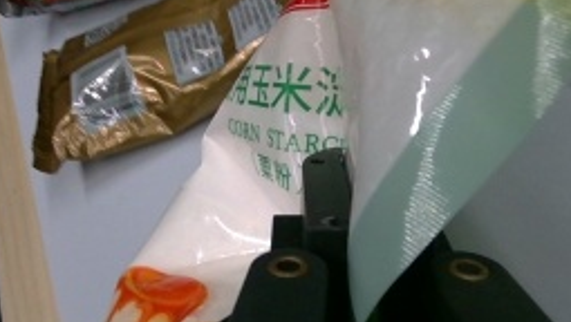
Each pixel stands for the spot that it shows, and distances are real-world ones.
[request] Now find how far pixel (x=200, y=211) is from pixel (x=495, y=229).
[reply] 100 mm
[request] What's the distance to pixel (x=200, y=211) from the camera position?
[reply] 157 mm
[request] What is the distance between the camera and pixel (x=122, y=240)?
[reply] 207 mm
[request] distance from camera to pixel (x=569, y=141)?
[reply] 174 mm
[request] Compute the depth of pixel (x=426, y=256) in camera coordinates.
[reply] 75 mm
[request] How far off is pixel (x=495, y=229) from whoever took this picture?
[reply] 166 mm
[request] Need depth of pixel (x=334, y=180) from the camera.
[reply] 94 mm
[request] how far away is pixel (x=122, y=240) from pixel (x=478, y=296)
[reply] 172 mm
